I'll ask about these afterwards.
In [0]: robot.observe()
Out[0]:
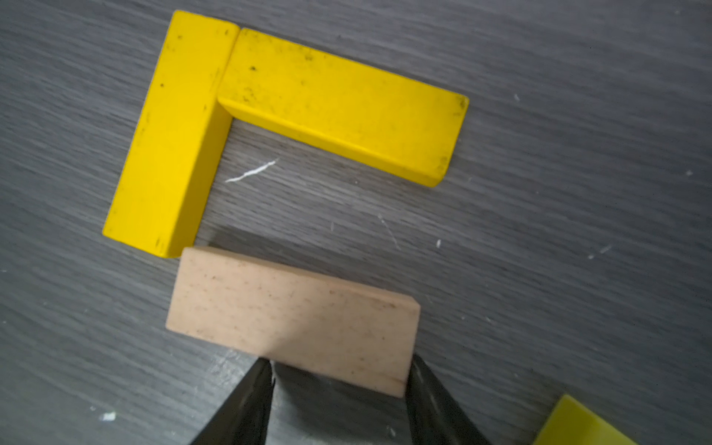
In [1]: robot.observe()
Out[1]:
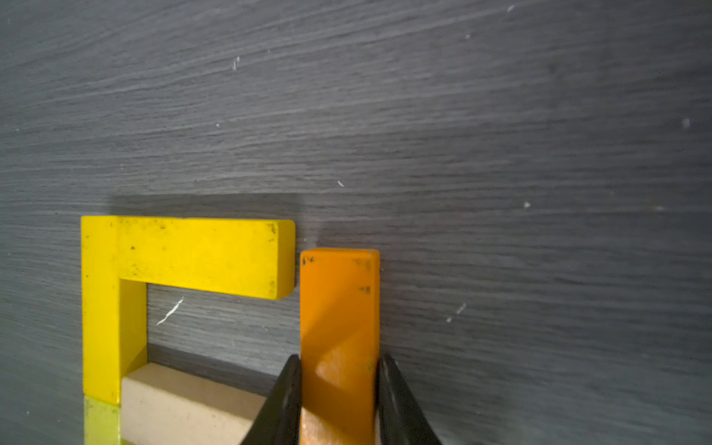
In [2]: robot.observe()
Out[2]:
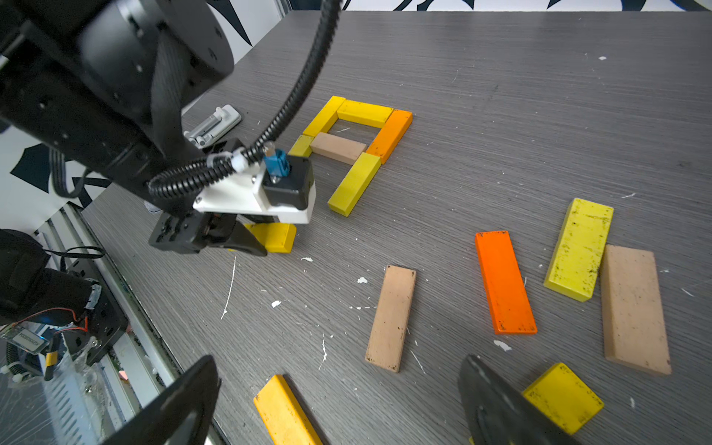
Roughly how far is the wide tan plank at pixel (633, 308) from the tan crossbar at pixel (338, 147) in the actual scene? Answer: They're about 337 mm apart.
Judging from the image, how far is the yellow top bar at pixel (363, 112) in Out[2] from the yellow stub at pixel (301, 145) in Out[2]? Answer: About 110 mm apart.
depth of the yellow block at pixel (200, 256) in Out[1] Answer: It's 106 mm away.
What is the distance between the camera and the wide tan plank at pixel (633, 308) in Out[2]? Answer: The wide tan plank at pixel (633, 308) in Out[2] sits about 190 mm away.
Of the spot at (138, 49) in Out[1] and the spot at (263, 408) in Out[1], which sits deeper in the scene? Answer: The spot at (138, 49) in Out[1].
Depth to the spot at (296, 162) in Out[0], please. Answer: Close to 106 mm.
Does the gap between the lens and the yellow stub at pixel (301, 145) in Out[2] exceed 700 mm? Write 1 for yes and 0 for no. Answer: 0
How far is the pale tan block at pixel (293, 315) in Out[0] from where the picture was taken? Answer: 87 mm or so.
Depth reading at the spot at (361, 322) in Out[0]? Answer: The camera is 84 mm from the spot at (361, 322) in Out[0].
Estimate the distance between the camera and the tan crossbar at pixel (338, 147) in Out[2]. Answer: Close to 370 mm.
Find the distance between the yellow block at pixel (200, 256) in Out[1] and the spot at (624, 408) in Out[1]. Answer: Somewhere around 155 mm.
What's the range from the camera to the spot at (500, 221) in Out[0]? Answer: That's 96 mm.
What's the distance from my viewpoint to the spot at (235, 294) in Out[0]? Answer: Its depth is about 90 mm.
